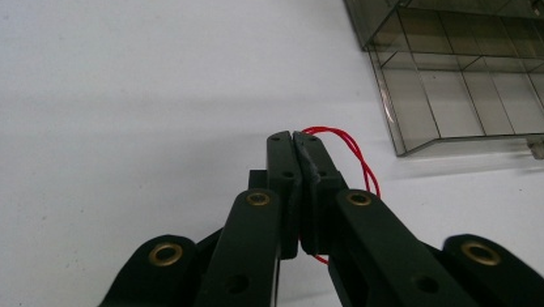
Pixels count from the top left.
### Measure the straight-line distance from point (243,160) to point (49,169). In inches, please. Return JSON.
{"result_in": 3.5}

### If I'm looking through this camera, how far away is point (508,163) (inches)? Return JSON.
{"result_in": 7.7}

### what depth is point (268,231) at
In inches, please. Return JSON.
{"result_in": 2.5}

